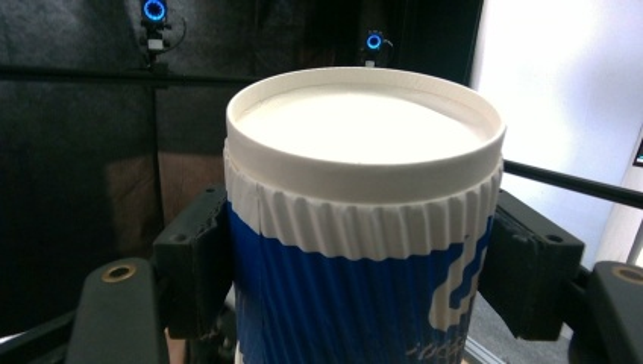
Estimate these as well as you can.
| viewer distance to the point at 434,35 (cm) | 158.3 |
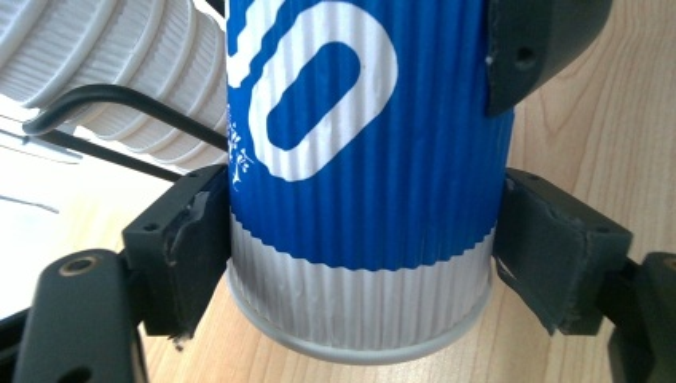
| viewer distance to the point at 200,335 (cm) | 22.9 |
